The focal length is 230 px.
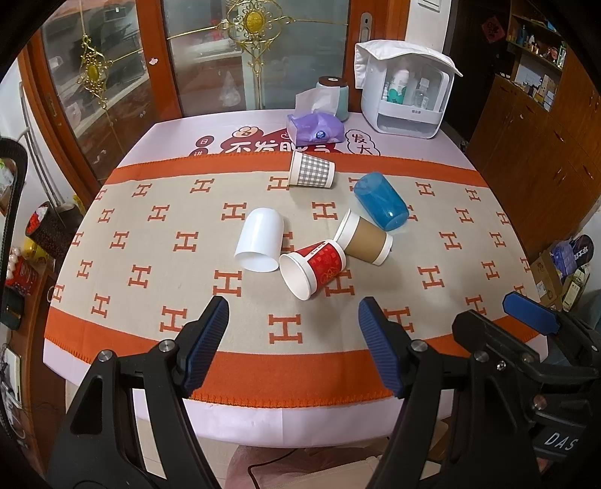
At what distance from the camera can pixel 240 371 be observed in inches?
10.96

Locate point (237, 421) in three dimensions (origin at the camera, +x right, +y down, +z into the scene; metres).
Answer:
(-0.078, 0.251, 0.233)

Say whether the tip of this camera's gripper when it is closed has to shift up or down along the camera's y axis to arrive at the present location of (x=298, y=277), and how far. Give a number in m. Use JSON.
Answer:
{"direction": "down", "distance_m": 0.024}

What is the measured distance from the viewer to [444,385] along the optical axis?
0.198ft

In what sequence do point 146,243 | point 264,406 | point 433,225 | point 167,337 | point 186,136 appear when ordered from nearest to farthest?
point 264,406, point 167,337, point 146,243, point 433,225, point 186,136

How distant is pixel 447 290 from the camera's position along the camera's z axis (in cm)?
34.9

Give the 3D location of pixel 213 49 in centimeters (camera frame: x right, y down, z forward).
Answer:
(-28.3, -64.9, 56.7)

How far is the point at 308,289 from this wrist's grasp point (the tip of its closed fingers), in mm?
174

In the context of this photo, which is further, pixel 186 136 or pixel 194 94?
pixel 194 94

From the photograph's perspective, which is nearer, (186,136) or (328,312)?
(328,312)

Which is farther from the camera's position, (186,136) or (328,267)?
(186,136)

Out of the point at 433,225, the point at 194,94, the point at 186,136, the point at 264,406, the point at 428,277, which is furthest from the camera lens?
the point at 194,94

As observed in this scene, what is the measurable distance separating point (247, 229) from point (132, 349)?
286mm

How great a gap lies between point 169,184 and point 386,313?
53.9 cm

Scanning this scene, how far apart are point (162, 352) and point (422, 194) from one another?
0.574 metres

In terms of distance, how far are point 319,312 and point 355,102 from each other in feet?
2.440

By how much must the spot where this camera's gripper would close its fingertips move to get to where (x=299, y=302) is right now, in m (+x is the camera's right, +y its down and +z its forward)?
(0.007, 0.064, 0.212)

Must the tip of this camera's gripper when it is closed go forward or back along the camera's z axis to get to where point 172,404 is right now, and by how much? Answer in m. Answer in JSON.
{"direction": "back", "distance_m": 0.080}

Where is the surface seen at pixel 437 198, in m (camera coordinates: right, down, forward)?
(0.352, -0.097, 0.488)

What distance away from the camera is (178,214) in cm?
44.1

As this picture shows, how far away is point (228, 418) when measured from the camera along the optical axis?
0.770ft

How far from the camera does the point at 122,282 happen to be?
0.344m

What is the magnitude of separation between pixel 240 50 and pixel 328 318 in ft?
2.743

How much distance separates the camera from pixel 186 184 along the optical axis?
0.495 m

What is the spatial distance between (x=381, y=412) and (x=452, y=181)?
598mm

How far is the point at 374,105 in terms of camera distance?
0.598 metres

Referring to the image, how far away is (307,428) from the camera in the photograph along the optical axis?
0.761 ft
